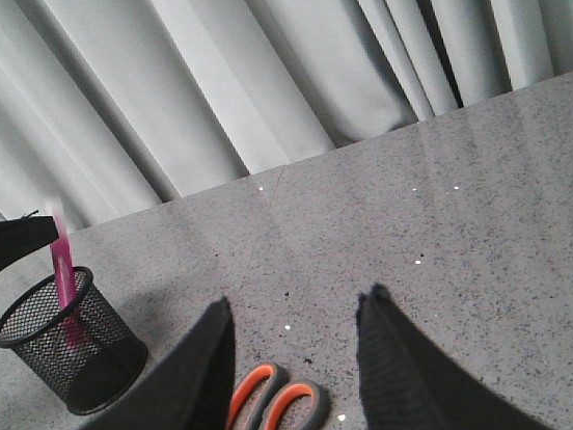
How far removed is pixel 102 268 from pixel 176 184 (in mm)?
155

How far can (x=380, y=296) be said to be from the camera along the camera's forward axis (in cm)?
11.1

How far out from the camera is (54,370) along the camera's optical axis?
16.52 inches

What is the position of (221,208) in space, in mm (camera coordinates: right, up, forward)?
(-84, 9, 658)

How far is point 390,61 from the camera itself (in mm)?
591

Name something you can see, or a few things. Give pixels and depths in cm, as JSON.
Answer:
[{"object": "bin", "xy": [66, 351], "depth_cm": 41.3}]

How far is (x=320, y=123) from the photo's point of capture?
2.230 ft

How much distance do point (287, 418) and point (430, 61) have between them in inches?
16.63

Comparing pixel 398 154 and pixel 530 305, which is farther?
pixel 398 154

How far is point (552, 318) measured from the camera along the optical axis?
31.3 centimetres

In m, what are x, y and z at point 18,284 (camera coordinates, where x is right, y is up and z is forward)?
(-0.388, -0.099, 0.757)

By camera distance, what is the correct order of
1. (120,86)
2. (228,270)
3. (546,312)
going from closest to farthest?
(546,312)
(228,270)
(120,86)

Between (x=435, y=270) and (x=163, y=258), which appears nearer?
(x=435, y=270)

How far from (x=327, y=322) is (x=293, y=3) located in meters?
0.391

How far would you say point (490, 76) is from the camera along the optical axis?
58.3 cm

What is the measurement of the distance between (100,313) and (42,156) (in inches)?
17.35

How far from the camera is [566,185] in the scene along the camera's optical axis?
40.2 centimetres

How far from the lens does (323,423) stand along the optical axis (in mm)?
331
